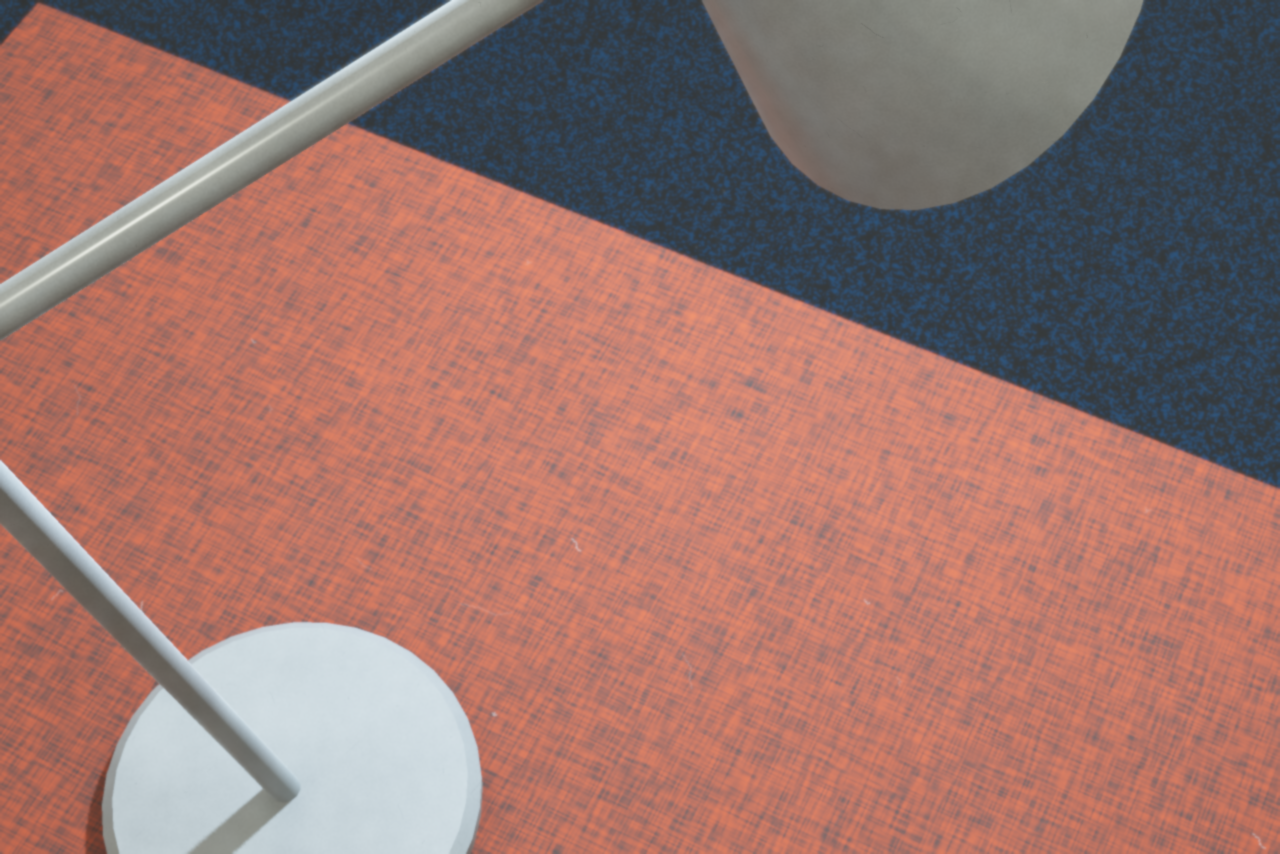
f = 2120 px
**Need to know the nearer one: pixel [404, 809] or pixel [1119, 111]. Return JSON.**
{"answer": "pixel [404, 809]"}

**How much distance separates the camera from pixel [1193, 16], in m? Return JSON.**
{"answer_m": 2.07}

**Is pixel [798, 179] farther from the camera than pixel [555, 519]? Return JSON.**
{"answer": true}

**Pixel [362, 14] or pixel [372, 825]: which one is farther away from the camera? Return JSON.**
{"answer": "pixel [362, 14]"}

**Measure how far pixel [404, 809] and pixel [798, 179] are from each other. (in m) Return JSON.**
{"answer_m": 1.23}

